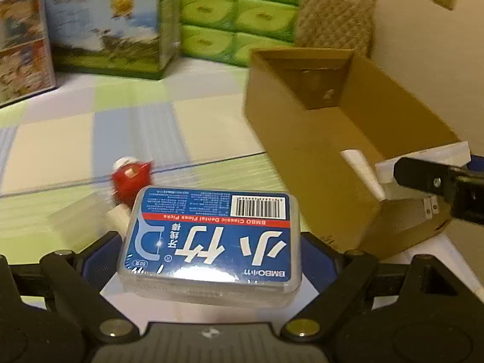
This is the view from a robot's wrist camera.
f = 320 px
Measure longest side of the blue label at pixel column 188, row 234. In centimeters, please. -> around 7.1 cm
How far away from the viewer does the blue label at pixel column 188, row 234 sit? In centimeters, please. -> around 13.9 cm
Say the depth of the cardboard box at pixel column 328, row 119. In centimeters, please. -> around 57.3 cm
